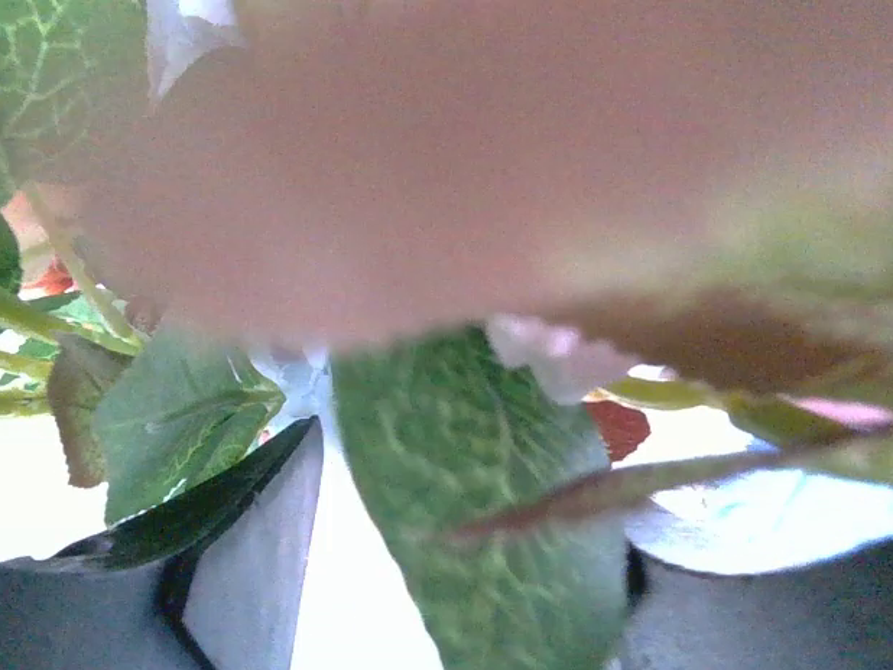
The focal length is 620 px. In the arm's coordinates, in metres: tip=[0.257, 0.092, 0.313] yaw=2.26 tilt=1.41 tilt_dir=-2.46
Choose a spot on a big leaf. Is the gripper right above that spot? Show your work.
Big leaf: at (483, 429)
Spot straight below the gripper: (407, 431)
Gap right in the image ≈ 0.007 m
Gap up in the image ≈ -0.028 m
Image right, in the arm's axes = (cos(yaw), sin(yaw)) = (cos(2.26), sin(2.26)) = (-0.636, 0.772)
Image up, in the arm's axes = (-sin(yaw), cos(yaw)) = (-0.772, -0.636)
Move = gap right × image right + gap up × image up = 0.007 × (-0.636, 0.772) + (-0.028) × (-0.772, -0.636) = (0.017, 0.023) m
Target = tip + move = (0.257, 0.092) + (0.017, 0.023) = (0.274, 0.115) m
Distance to move = √(0.017² + 0.023²) = 0.029 m
Lined up (within 0.02 m)? 0.029 ≥ 0.02, so no
